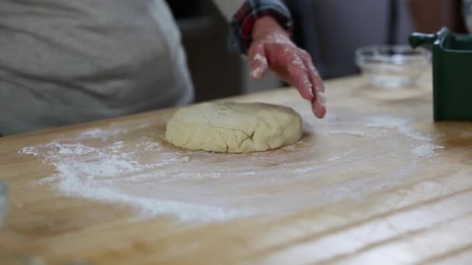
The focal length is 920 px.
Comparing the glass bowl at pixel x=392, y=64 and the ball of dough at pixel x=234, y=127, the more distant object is the glass bowl.
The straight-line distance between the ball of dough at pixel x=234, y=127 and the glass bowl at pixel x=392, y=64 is 0.45 m.
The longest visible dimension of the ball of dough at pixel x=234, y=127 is 0.19 m.
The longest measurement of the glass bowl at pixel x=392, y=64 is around 0.13 m.
